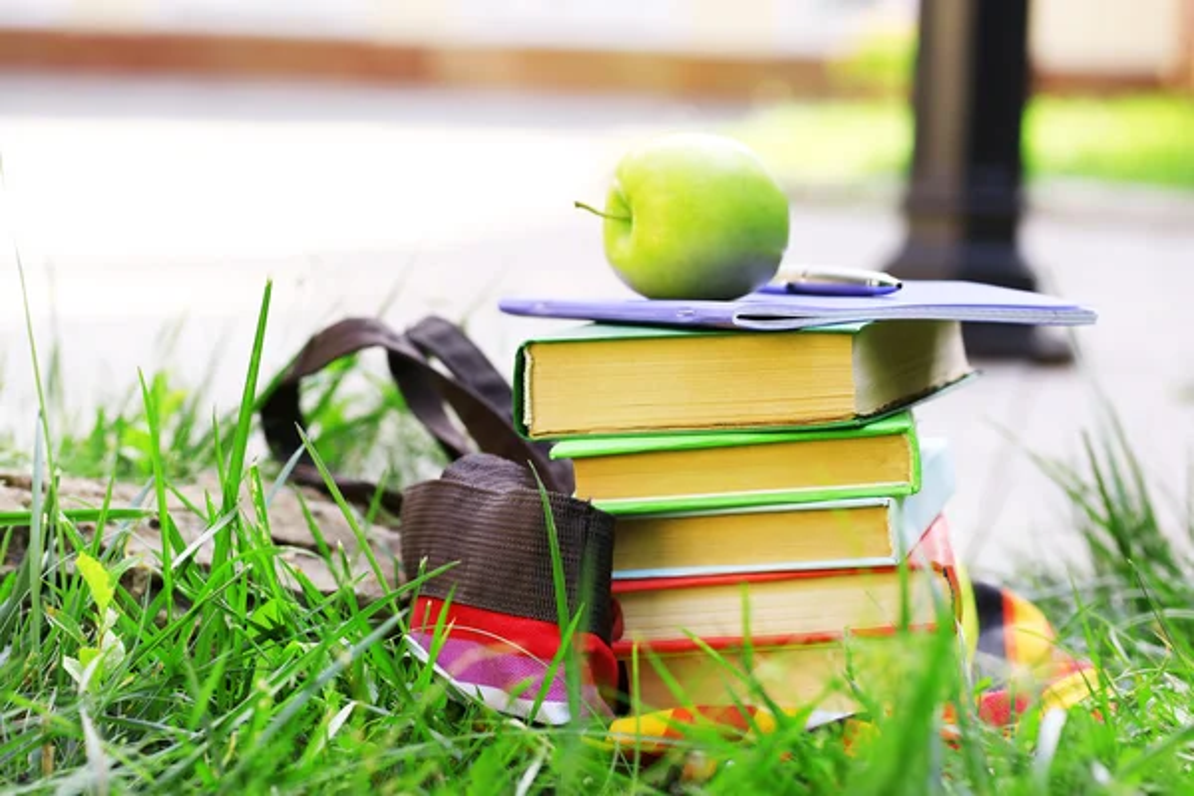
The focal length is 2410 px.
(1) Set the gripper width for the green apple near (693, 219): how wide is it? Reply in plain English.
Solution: The estimated width of the green apple near (693, 219) is 0.071 meters.
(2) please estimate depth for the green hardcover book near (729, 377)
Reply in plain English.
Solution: Looking through the camera, the green hardcover book near (729, 377) is about 0.974 meters away.
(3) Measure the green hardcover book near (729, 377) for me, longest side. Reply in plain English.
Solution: In real life, the green hardcover book near (729, 377) is about 0.185 meters long.
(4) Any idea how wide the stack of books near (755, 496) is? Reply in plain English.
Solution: The breadth of the stack of books near (755, 496) is about 0.199 meters.
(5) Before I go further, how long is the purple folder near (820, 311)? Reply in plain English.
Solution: The true length of the purple folder near (820, 311), not its pixel size, is 0.236 meters.
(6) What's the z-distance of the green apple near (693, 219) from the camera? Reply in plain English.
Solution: The green apple near (693, 219) appears at a camera distance of 1.036 meters.
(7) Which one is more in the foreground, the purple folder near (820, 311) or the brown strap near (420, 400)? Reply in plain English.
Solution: Looking at the purple folder near (820, 311) and the brown strap near (420, 400), what sits nearer the lens is the purple folder.
